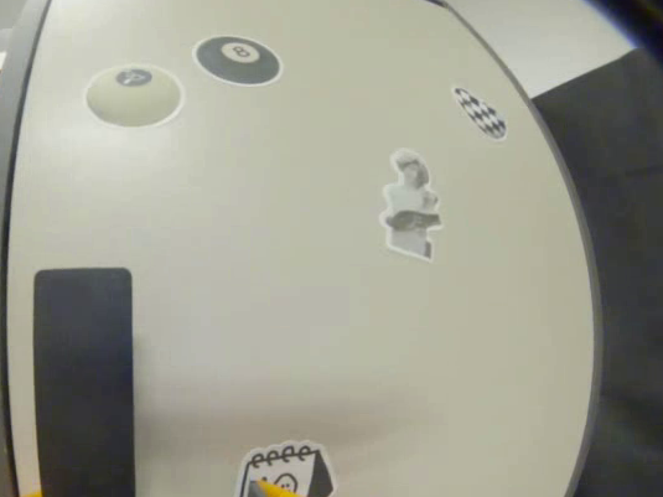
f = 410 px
Find the depth of the point at x=176, y=431.
A. 12 centimeters
B. 22 centimeters
=> A
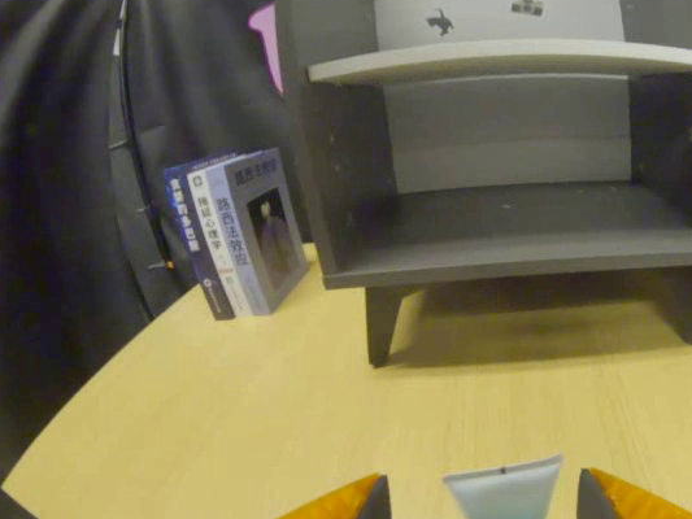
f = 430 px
Find the depth of the point at x=623, y=209.
A. 62 centimeters
B. 38 centimeters
=> B
